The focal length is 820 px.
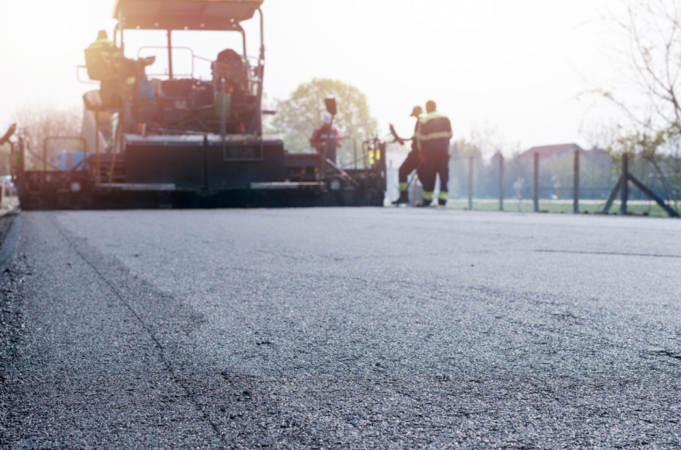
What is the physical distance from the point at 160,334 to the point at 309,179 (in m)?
12.2

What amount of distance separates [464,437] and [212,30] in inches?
511

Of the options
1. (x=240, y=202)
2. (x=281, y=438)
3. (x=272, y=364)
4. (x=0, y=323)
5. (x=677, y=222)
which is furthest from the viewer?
(x=240, y=202)

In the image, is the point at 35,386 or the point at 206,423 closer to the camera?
the point at 206,423

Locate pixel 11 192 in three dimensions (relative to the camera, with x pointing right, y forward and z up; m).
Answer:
(-11.58, 28.73, 1.15)

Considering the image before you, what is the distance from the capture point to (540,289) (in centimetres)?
395

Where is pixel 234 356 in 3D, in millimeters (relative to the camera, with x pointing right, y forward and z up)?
(-347, 2667, -431)

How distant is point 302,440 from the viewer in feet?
6.02

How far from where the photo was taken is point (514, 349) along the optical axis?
271cm

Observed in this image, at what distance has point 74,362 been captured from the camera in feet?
8.63

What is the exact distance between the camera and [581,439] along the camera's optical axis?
182cm

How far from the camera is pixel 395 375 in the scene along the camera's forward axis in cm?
241

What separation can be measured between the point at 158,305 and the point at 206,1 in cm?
1049

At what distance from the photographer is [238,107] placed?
13.9 meters

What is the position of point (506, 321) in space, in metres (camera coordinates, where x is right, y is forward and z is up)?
(0.65, 3.18, -0.38)

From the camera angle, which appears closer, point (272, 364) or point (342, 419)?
point (342, 419)

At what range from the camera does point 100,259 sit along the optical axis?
5.46 m

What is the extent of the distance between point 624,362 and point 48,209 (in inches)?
512

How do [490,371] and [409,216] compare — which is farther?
[409,216]

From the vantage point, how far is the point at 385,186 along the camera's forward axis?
1641 centimetres

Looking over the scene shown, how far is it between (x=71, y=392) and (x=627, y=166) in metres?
13.4

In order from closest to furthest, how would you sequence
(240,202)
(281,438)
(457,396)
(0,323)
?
(281,438) < (457,396) < (0,323) < (240,202)

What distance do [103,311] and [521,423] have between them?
2.17m
